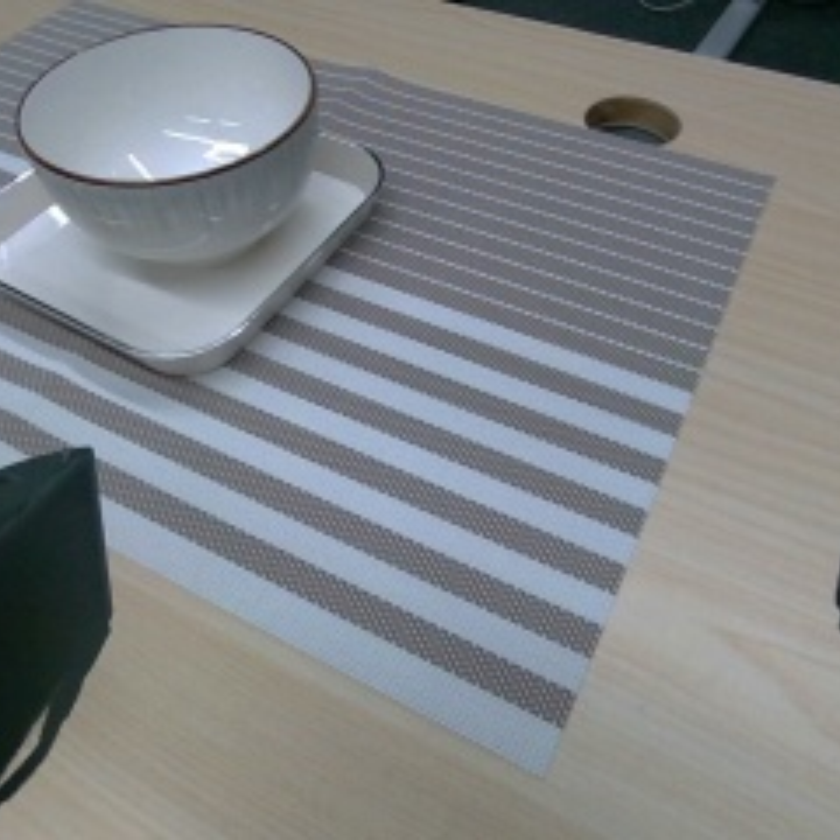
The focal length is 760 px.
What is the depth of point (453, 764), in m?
0.208
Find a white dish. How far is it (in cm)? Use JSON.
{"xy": [173, 313], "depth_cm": 31.3}
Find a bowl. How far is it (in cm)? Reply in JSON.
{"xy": [166, 124], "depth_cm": 33.8}
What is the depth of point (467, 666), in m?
0.224
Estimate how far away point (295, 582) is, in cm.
24.1
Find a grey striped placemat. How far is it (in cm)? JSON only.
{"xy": [383, 484], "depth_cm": 26.3}
